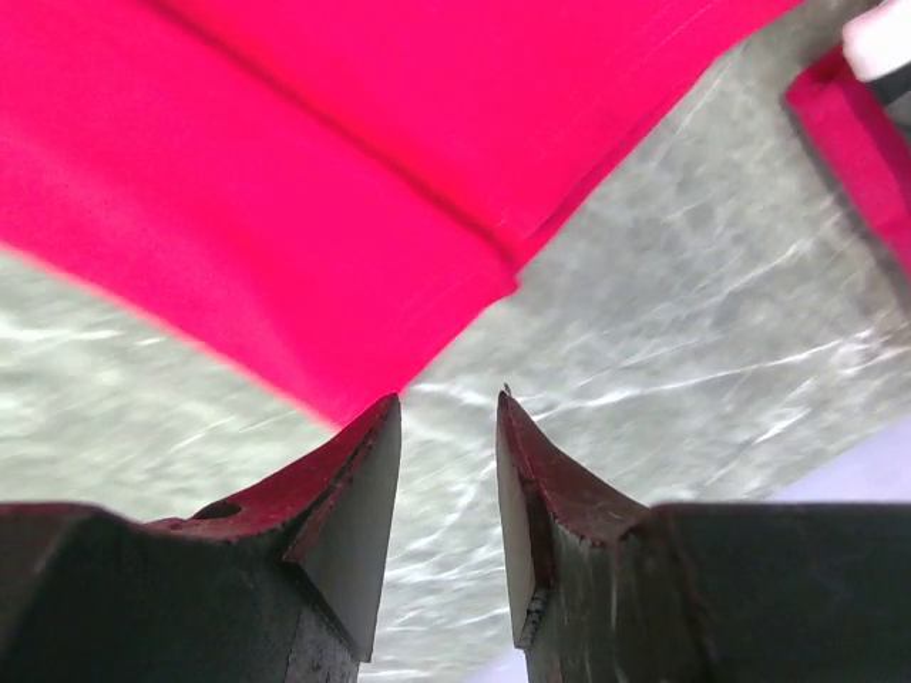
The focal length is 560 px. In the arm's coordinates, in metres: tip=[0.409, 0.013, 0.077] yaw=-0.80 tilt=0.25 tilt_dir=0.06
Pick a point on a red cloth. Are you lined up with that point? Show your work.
Red cloth: pixel (311, 184)
Spot straight below the gripper: (421, 270)
Error right in the image ≈ -0.033 m
Error up in the image ≈ 0.035 m
Image right, in the arm's axes = (cos(yaw), sin(yaw)) = (cos(-0.80), sin(-0.80)) = (0.697, -0.717)
Image up, in the arm's axes = (-sin(yaw), cos(yaw)) = (0.717, 0.697)
Move = error right × image right + error up × image up = -0.033 × (0.697, -0.717) + 0.035 × (0.717, 0.697) = (0.002, 0.048) m
New position = tip + move = (0.409, 0.013) + (0.002, 0.048) = (0.411, 0.061) m
Length of the move = √(0.002² + 0.048²) = 0.048 m
Lined up (within 0.02 m)? 0.048 ≥ 0.02, so no
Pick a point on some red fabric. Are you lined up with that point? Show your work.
Red fabric: pixel (861, 145)
Spot straight below the gripper: (421, 270)
Error right in the image ≈ 0.149 m
Error up in the image ≈ 0.040 m
Image right, in the arm's axes = (cos(yaw), sin(yaw)) = (cos(-0.80), sin(-0.80)) = (0.697, -0.717)
Image up, in the arm's axes = (-sin(yaw), cos(yaw)) = (0.717, 0.697)
Move = error right × image right + error up × image up = 0.149 × (0.697, -0.717) + 0.040 × (0.717, 0.697) = (0.133, -0.079) m
New position = tip + move = (0.409, 0.013) + (0.133, -0.079) = (0.542, -0.066) m
Length of the move = √(0.133² + (-0.079)²) = 0.155 m
Lined up (within 0.02 m)? 0.155 ≥ 0.02, so no
